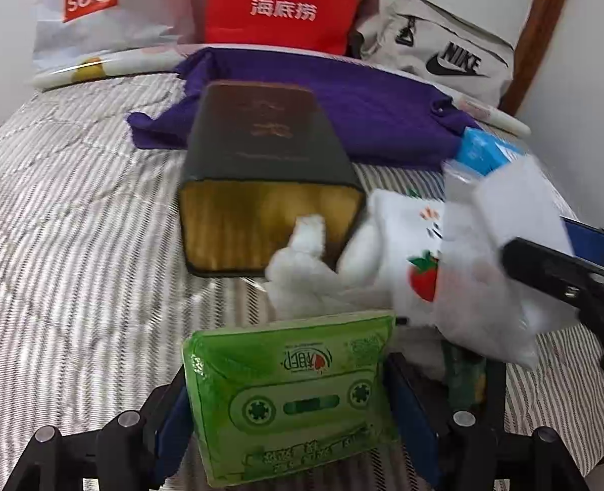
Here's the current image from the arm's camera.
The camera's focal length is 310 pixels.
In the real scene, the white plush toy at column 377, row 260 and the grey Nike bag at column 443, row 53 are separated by 49 centimeters, point to point.
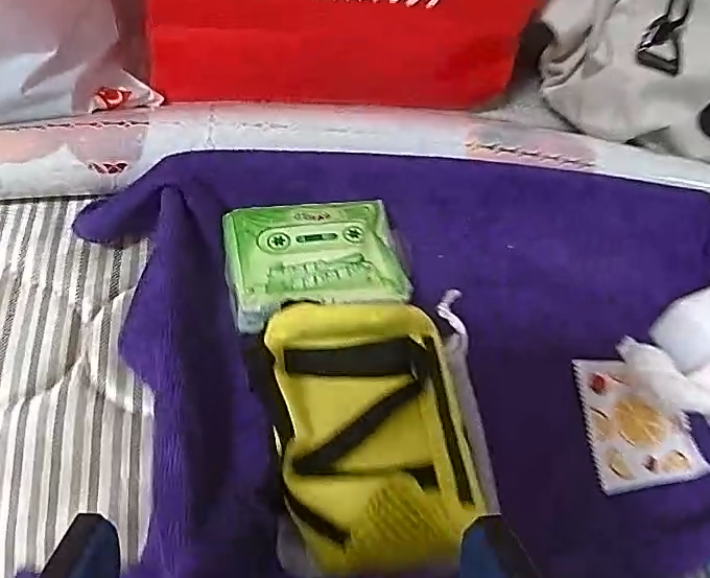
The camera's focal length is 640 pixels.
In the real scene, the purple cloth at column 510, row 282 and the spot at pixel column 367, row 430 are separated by 13 centimeters, point to point.
